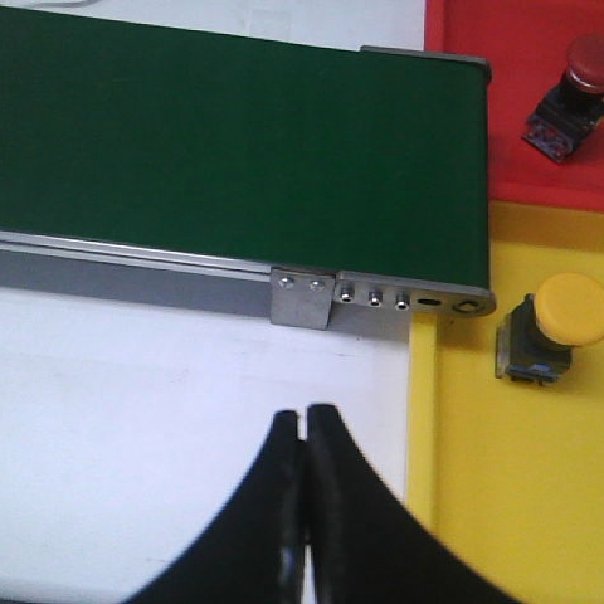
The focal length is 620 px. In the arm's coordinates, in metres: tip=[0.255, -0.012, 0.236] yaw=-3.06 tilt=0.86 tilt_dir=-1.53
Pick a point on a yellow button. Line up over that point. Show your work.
Yellow button: pixel (574, 307)
Going straight down, the gripper lands at: (294, 563)
Error right in the image ≈ 0.132 m
Error up in the image ≈ 0.105 m
Image right, in the arm's axes = (cos(yaw), sin(yaw)) = (cos(-3.06), sin(-3.06)) = (-0.997, -0.082)
Image up, in the arm's axes = (-sin(yaw), cos(yaw)) = (0.082, -0.997)
Move = error right × image right + error up × image up = 0.132 × (-0.997, -0.082) + 0.105 × (0.082, -0.997) = (-0.123, -0.116) m
Target = tip + move = (0.255, -0.012) + (-0.123, -0.116) = (0.132, -0.128) m
Distance to move = √((-0.123)² + (-0.116)²) = 0.169 m
Already lined up (within 0.02 m)? 0.169 ≥ 0.02, so no
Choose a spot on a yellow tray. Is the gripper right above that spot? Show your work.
Yellow tray: pixel (565, 487)
Going straight down, the gripper lands at: (294, 563)
Error right in the image ≈ 0.143 m
Error up in the image ≈ 0.036 m
Image right, in the arm's axes = (cos(yaw), sin(yaw)) = (cos(-3.06), sin(-3.06)) = (-0.997, -0.082)
Image up, in the arm's axes = (-sin(yaw), cos(yaw)) = (0.082, -0.997)
Move = error right × image right + error up × image up = 0.143 × (-0.997, -0.082) + 0.036 × (0.082, -0.997) = (-0.140, -0.048) m
Target = tip + move = (0.255, -0.012) + (-0.140, -0.048) = (0.115, -0.060) m
Distance to move = √((-0.140)² + (-0.048)²) = 0.148 m
Lined up (within 0.02 m)? 0.148 ≥ 0.02, so no
